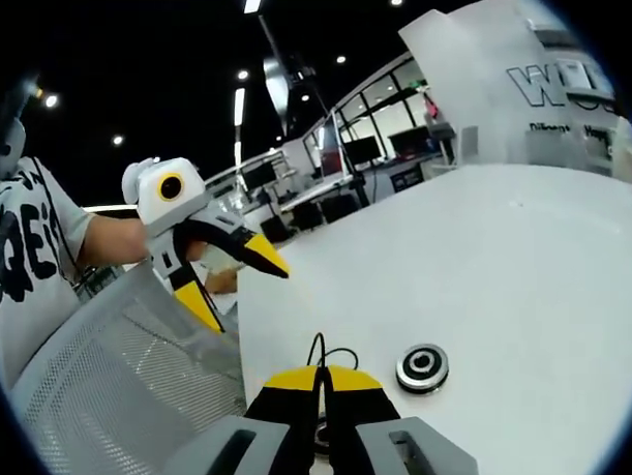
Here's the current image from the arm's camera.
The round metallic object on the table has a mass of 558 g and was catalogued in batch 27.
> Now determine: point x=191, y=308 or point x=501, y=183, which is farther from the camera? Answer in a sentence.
Of point x=191, y=308 and point x=501, y=183, the one sitting further away is point x=501, y=183.
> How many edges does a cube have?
Twelve edges.
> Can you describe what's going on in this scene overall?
A camera looks over a white table with a round metallic object on it, and yellow-tipped gripper jaws show at the bottom edge. On the left, a person in a printed shirt is by another gripper with yellow tips, next to a grey mesh surface. Behind them is an office-like room with desks, monitors and a dark ceiling dotted with lights.
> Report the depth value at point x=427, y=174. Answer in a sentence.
The distance from the camera to point x=427, y=174 is 189.4 centimetres.
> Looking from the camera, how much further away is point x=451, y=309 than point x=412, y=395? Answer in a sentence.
The range offset of point x=451, y=309 beyond point x=412, y=395 is 6.5 centimetres.
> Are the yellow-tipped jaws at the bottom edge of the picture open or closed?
They are closed, with their tips pressed together.
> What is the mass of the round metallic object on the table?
Its mass is 558 g.
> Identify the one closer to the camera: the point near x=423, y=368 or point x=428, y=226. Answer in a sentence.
Of the point near x=423, y=368 and point x=428, y=226, the one in front from the camera's view is the point near x=423, y=368.
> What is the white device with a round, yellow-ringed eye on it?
It looks like a gripper with black and yellow jaws.
